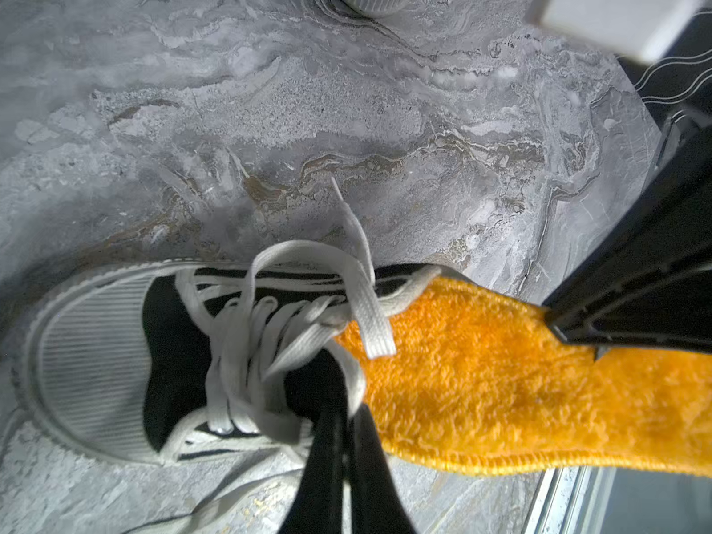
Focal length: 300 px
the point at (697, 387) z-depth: 5 inches.
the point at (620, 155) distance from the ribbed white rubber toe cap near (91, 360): 22 inches.
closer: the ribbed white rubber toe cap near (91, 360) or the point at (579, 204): The ribbed white rubber toe cap near (91, 360).
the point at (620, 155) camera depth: 15 inches.
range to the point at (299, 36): 8 inches.
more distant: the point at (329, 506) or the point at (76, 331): The point at (76, 331).
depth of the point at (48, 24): 6 inches.
